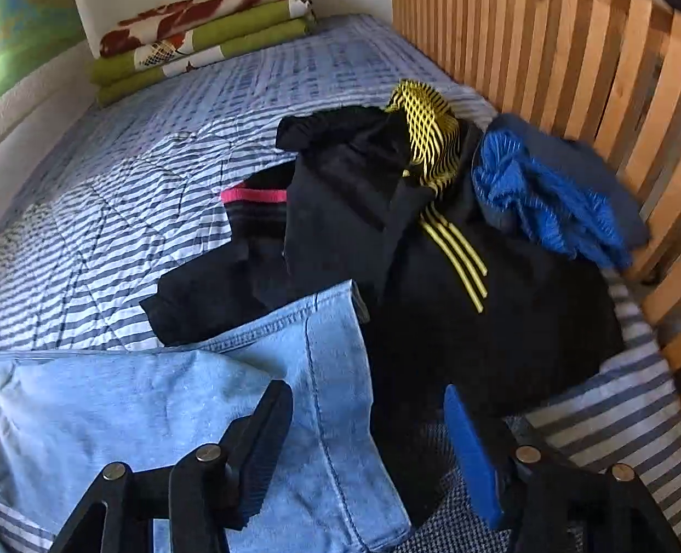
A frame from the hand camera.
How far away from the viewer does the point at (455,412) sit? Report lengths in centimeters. 9.5 cm
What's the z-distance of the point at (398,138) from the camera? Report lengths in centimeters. 33.4 cm
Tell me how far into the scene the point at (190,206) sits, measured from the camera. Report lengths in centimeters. 39.0 cm
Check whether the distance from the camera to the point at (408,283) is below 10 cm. no
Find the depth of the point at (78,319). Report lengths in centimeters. 31.7 cm
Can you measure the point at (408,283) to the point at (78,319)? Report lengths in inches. 14.9 in
